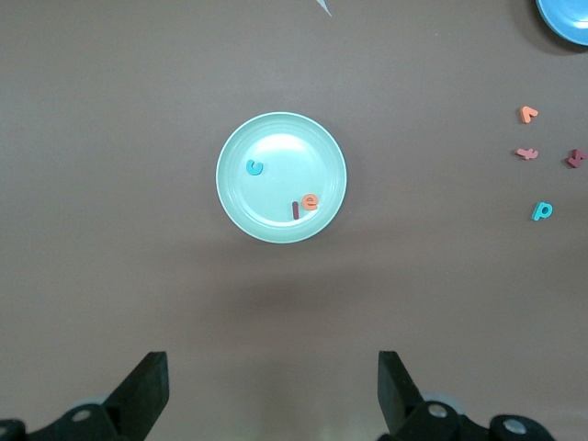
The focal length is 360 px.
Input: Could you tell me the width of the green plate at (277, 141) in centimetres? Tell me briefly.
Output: Somewhere near 20 centimetres.
